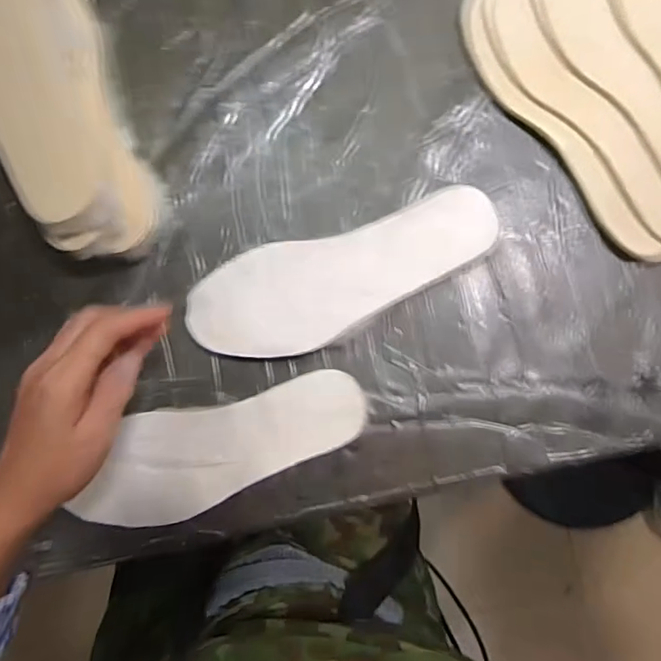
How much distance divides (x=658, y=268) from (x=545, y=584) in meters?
0.926

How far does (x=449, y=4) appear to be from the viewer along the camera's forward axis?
1.431 ft

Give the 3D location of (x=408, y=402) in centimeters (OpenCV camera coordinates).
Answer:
(6.3, 5.8, 42.3)

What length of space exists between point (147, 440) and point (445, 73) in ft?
1.265

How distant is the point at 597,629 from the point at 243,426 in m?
0.973

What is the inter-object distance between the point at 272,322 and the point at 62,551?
0.259m

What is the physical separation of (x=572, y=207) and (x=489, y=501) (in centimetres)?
88.8

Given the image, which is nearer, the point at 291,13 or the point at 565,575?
the point at 291,13

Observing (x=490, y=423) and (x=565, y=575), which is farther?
(x=565, y=575)

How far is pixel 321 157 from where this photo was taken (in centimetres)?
44.1

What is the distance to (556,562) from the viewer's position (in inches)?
43.32

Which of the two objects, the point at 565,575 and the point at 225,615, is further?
the point at 565,575

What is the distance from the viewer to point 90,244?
1.286ft

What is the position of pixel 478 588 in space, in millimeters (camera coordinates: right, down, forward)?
(326, 572, 1147)

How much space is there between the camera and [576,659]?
1001mm

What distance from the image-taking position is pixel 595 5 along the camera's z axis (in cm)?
41.2

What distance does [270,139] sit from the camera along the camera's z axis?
444 mm

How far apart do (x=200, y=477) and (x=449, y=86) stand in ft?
1.236

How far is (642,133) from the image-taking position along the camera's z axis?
0.406 m

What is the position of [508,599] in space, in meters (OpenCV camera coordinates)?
(0.385, 0.584, 1.123)

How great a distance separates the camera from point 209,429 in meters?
0.417
